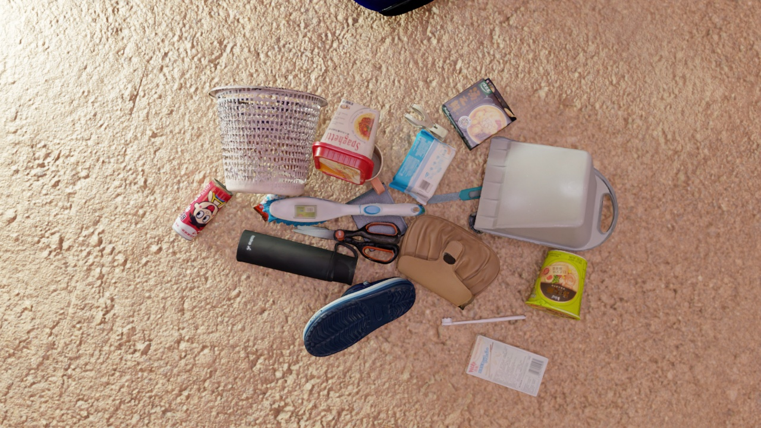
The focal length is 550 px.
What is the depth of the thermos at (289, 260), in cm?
113.8
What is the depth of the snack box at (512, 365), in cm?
114.5
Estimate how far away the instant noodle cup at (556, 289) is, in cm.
111.8
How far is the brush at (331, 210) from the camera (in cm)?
110.4
